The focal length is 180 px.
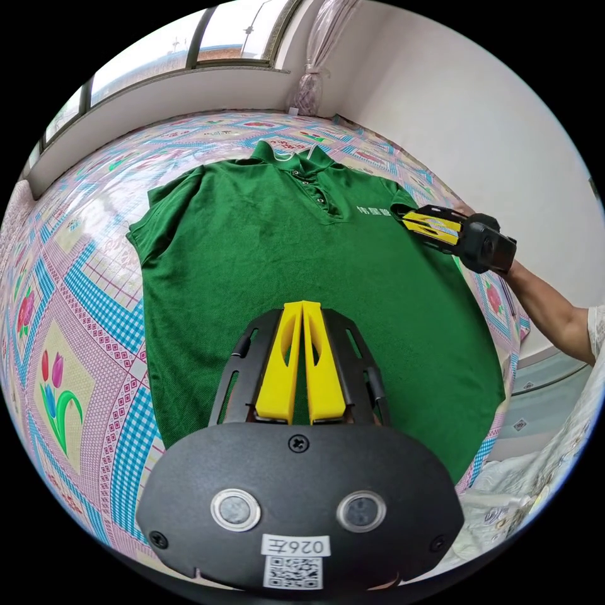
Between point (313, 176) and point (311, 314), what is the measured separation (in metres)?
0.381

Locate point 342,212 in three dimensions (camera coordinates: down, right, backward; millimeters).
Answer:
(-179, 71, -303)

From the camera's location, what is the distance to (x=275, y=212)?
25.5 cm

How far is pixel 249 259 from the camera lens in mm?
207

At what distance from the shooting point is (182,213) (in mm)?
206

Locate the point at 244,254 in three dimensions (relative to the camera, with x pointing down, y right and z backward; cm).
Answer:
(-6.6, -7.6, -20.8)

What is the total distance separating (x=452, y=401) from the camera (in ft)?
0.623

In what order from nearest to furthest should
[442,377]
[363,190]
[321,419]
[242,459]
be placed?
1. [242,459]
2. [321,419]
3. [442,377]
4. [363,190]

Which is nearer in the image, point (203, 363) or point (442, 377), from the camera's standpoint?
point (203, 363)

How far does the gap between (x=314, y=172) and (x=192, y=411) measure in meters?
0.484

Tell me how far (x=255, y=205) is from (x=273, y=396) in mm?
282

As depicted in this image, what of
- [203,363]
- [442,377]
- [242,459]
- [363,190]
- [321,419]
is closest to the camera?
[242,459]

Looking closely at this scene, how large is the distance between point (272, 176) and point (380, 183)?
332mm

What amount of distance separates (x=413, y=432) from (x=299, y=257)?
0.886 feet

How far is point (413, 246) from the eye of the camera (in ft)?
1.052

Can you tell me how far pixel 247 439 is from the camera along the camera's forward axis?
4.5 cm

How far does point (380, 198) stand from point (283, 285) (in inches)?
14.77

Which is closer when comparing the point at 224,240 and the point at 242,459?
the point at 242,459

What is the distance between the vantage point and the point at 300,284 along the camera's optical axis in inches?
8.30

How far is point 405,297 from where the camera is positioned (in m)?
0.250

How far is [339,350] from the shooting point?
8.8cm

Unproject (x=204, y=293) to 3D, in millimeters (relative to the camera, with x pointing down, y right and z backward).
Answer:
(-15, -110, -175)
